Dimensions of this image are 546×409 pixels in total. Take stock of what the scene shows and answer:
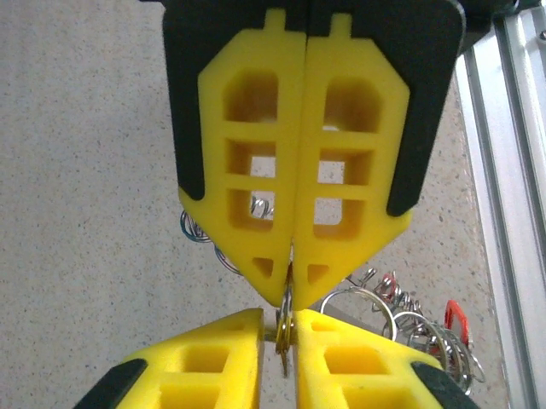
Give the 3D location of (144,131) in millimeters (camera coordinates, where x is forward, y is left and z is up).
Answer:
(408, 158, 89)

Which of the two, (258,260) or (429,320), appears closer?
(258,260)

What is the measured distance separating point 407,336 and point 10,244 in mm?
505

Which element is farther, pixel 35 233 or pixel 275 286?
pixel 35 233

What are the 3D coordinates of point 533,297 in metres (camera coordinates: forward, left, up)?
(0.276, -0.219, -0.079)

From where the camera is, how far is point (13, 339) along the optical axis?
0.425 metres

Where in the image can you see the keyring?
(287, 328)

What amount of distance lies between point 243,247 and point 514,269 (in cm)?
30.2

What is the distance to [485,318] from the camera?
28.4 centimetres

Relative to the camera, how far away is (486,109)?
0.997ft

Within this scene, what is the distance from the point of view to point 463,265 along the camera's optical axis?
29.4 cm

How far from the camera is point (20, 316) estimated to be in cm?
42.7

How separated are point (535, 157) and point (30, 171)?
590 mm

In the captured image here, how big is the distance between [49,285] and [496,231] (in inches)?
19.91

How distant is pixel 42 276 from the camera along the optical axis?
0.425 metres

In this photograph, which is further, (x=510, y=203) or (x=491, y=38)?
(x=491, y=38)

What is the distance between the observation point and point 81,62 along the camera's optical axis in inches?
17.84

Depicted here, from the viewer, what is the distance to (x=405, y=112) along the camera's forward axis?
59mm
